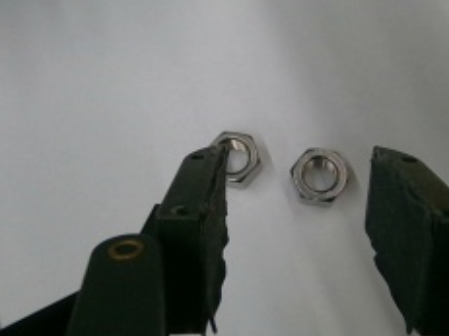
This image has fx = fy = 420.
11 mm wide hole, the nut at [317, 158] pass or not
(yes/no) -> No.
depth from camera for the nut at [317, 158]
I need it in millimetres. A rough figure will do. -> 175 mm.
